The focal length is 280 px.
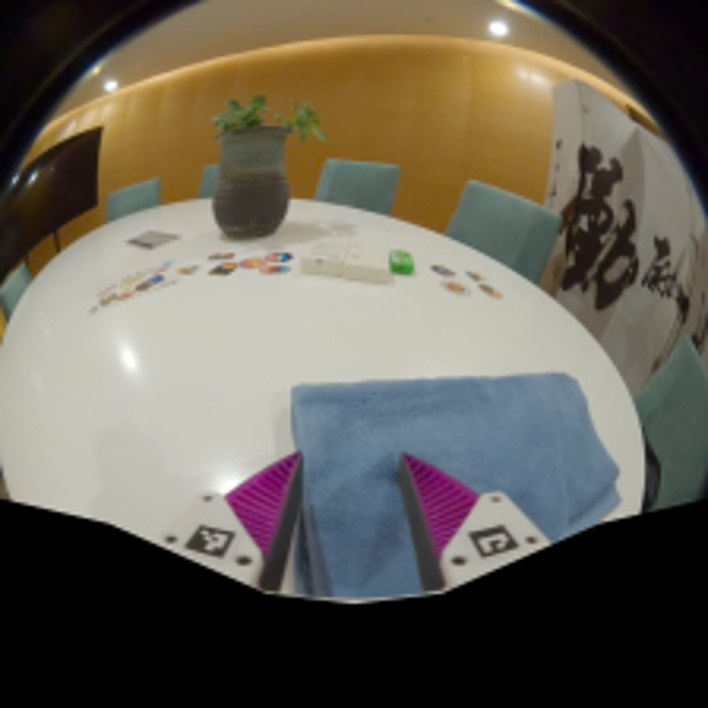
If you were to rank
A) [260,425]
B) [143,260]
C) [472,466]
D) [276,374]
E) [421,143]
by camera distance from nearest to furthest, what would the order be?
[472,466] < [260,425] < [276,374] < [143,260] < [421,143]

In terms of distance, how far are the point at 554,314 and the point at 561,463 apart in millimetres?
420

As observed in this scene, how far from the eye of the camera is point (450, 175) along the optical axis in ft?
6.627

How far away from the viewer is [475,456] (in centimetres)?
19.7

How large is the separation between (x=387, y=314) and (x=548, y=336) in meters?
0.296

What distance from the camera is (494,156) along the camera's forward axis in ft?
5.421

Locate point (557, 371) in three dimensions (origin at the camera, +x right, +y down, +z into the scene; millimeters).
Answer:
(297, 27, 322)

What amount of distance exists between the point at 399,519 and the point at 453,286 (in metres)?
0.440

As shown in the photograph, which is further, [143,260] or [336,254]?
[143,260]

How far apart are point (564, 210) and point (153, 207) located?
252.3 centimetres

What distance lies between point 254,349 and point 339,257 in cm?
24.7

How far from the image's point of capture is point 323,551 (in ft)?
0.439

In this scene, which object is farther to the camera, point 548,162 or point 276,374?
point 548,162

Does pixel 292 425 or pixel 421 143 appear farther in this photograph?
pixel 421 143

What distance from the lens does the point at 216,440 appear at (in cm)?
20.1

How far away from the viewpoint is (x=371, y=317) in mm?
370

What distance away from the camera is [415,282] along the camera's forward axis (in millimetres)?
477

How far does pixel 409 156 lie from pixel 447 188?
1.575 ft

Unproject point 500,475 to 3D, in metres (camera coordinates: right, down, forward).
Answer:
(0.118, 0.098, 0.183)

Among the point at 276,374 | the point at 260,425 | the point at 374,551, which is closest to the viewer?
the point at 374,551

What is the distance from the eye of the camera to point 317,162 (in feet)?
7.797

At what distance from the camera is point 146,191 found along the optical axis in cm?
127.6

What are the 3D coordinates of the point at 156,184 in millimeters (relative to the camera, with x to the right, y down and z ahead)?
(-1434, -1218, 1294)
